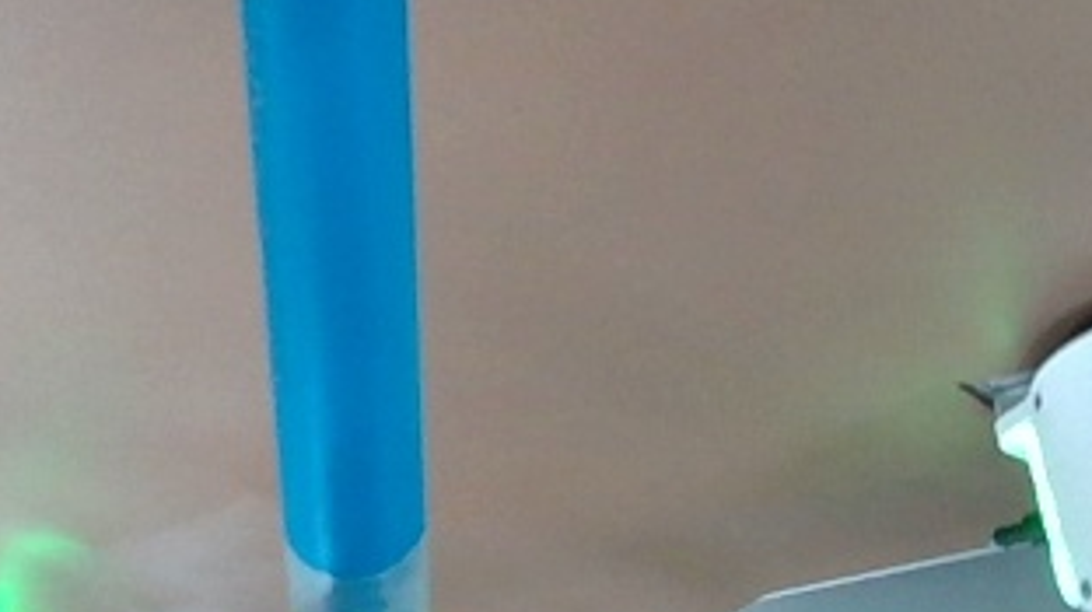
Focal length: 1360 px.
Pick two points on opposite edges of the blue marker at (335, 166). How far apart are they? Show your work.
True span ≈ 1.4 cm
Endpoints: (256, 171), (409, 163)
Span in the image = √((409 - 256)² + (171 - 163)²) = 153 px
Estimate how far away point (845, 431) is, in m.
0.64
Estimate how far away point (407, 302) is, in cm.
13.0
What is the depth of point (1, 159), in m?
0.49
